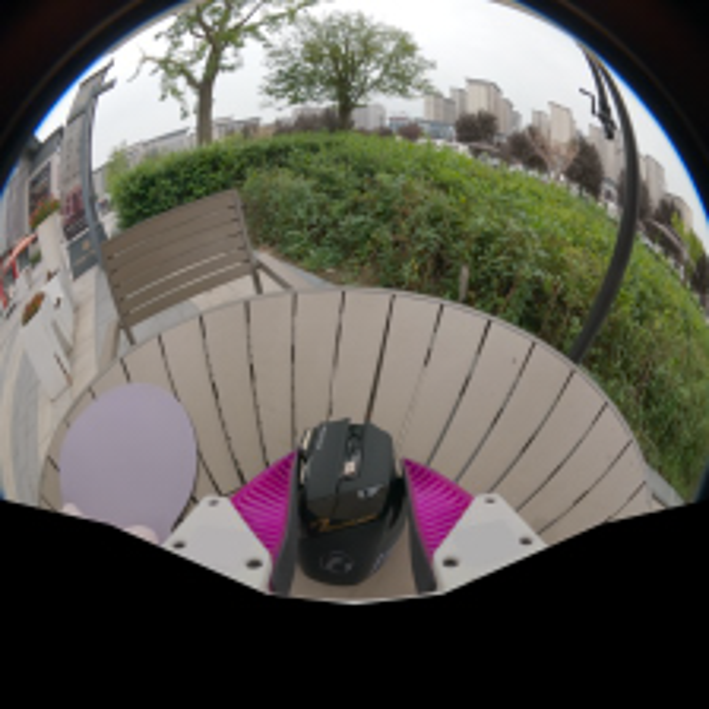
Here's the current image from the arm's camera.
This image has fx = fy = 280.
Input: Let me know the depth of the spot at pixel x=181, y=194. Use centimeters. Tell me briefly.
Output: Estimated at 220cm.
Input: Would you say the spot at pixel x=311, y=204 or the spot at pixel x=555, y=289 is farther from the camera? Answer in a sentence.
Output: The farther one is the spot at pixel x=311, y=204.
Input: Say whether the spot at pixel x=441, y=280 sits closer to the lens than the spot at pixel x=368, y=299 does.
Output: No.
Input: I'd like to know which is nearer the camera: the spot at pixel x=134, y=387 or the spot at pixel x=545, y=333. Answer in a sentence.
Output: It's the spot at pixel x=134, y=387.
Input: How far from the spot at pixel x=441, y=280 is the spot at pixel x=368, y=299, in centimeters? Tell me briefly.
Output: Close to 135cm.
